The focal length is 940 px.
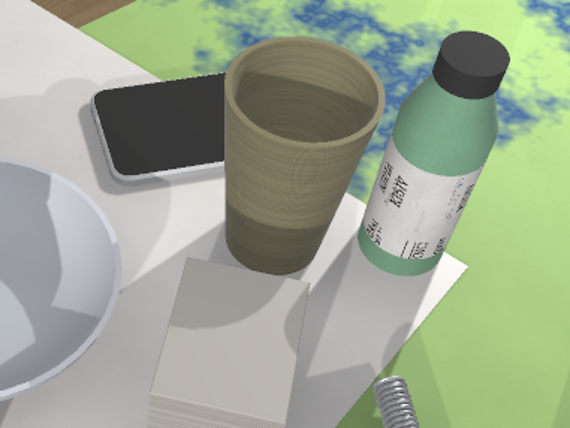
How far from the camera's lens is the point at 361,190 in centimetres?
55.3

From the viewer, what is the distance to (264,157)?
427mm

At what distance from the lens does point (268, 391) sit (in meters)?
0.384

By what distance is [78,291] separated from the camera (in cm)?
46.4

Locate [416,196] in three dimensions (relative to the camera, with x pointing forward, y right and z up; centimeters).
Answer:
(46.9, 6.3, 0.8)

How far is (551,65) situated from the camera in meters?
0.649

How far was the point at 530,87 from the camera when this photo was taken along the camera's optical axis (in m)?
0.632

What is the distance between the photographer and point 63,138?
0.545 m

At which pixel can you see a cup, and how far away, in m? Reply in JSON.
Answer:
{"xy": [287, 174], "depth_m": 0.431}

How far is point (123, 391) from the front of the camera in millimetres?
443

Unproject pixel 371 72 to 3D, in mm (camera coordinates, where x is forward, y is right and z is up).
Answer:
(452, 39, 65)

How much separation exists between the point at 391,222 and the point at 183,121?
0.143m
